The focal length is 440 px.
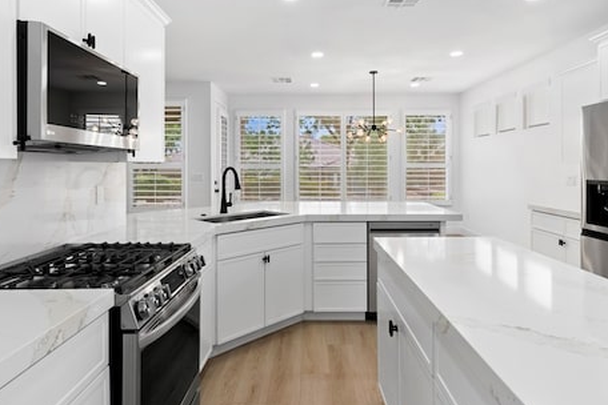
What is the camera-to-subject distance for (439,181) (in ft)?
26.7

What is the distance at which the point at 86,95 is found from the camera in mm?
1709

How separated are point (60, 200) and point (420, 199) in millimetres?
6889

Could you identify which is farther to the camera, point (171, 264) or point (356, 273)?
point (356, 273)

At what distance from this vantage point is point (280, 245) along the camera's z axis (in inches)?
131

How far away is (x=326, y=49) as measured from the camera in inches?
192

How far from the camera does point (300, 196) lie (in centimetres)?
807

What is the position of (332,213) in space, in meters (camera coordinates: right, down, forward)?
(0.23, 0.09, 3.58)

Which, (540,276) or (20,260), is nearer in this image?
(540,276)

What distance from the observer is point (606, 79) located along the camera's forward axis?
3266 millimetres

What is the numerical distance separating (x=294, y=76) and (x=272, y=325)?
4.07 metres

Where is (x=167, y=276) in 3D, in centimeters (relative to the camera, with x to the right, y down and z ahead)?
(-53, 28, 172)

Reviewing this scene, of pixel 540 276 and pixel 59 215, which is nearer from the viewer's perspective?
pixel 540 276

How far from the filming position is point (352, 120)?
8.04 meters

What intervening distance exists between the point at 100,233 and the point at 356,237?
1.92m

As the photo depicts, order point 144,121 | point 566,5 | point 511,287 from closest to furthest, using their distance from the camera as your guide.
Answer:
point 511,287
point 144,121
point 566,5

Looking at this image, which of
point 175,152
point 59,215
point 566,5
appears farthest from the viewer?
point 175,152

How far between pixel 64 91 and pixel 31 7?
0.30 m

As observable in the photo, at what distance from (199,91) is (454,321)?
20.8ft

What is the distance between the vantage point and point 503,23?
3.99 meters

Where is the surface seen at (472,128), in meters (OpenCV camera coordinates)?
(2.84, -1.26, 7.37)

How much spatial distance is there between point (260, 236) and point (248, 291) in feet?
1.26

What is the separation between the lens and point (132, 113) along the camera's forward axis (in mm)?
2145
